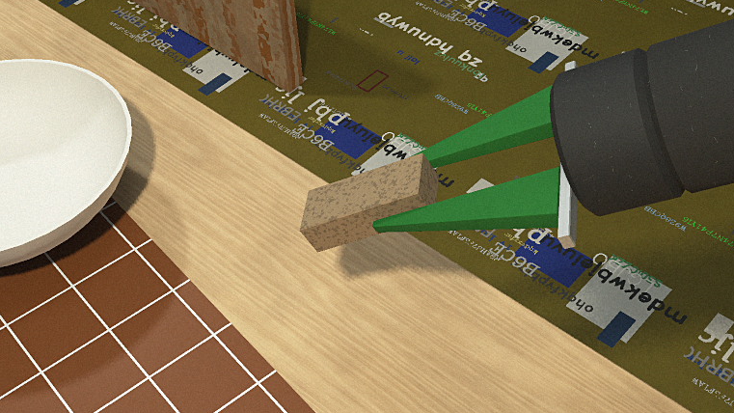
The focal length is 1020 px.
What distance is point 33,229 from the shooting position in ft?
2.303

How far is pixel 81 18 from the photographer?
74.34 inches

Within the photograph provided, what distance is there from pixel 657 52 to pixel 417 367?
252mm

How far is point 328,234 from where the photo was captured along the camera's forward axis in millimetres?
549

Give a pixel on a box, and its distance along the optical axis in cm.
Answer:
(367, 202), 53.4 cm

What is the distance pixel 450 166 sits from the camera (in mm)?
1583

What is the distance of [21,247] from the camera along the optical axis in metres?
0.628

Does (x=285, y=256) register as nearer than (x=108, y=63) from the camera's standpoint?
Yes

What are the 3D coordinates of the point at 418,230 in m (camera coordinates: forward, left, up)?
(0.517, -0.026, -0.012)

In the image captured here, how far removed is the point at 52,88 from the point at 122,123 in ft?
0.259

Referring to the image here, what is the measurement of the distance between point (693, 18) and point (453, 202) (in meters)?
1.447

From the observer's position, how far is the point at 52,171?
2.429 ft

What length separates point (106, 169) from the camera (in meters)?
0.718

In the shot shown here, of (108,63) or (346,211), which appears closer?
(346,211)

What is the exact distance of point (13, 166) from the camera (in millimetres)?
745

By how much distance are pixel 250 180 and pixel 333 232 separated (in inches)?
7.83

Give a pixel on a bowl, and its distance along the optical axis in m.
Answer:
(23, 158), 0.750 m

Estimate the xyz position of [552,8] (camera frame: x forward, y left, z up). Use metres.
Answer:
(1.850, -0.336, 0.360)
